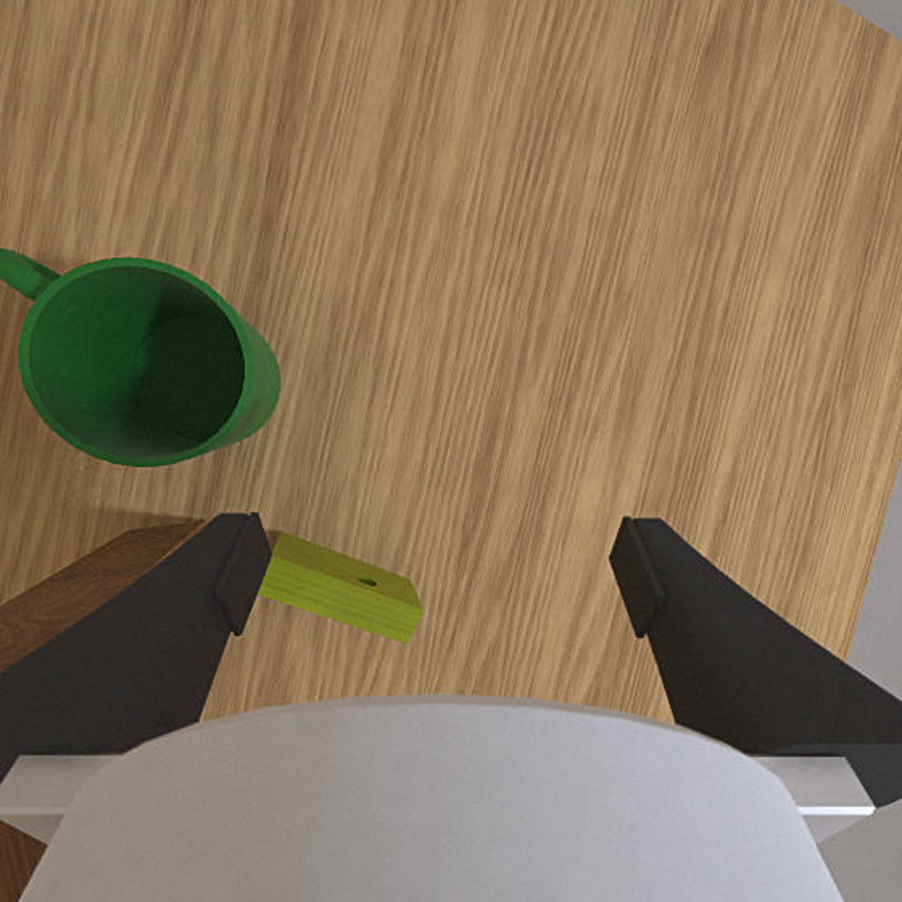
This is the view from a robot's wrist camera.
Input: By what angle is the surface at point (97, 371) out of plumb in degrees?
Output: 0 deg
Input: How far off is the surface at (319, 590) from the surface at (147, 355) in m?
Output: 0.15 m
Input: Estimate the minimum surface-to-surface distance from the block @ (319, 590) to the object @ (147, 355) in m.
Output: 0.06 m
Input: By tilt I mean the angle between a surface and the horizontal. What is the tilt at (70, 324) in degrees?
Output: 90 deg
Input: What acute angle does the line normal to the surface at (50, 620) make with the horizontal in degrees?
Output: 0 deg
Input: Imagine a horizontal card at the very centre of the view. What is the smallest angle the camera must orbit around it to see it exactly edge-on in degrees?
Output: 75 deg
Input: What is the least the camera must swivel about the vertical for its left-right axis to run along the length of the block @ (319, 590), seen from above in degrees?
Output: 26 deg
